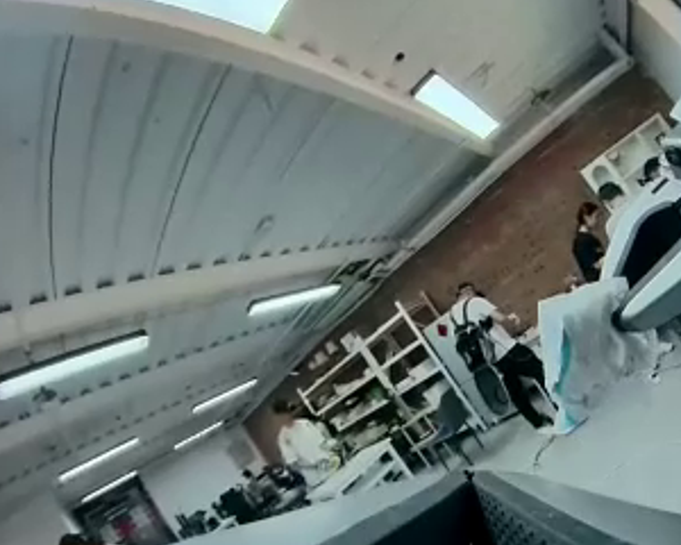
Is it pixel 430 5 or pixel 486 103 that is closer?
pixel 430 5

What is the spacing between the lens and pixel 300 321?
544.4cm

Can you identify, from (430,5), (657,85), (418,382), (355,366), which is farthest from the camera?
(355,366)

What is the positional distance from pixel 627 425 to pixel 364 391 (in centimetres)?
390.8

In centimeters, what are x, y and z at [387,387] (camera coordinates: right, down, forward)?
(60.4, 163.2, 473.6)

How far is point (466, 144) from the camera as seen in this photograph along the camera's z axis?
10.479 feet

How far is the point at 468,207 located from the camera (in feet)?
13.839

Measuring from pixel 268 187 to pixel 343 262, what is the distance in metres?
1.731

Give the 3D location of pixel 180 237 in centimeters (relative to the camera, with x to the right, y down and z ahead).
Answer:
(-122.5, -27.3, 271.8)

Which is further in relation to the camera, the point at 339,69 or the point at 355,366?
the point at 355,366

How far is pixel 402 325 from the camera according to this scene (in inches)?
190.45

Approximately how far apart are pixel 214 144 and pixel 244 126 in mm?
207

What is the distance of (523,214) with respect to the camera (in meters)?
3.745

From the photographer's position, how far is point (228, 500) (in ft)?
20.592

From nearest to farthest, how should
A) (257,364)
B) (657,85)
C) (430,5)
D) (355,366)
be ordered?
(430,5) → (657,85) → (355,366) → (257,364)

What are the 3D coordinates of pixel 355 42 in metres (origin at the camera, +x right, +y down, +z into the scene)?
(0.007, -1.361, 1.907)

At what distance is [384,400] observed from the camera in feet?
15.985

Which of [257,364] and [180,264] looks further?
[257,364]

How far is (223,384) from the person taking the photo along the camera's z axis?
590.1 centimetres

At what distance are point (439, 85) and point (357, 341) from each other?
3.731 metres

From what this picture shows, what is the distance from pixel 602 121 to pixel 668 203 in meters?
4.202

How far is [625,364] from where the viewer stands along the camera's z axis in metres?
0.149

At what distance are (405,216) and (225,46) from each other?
11.303 ft
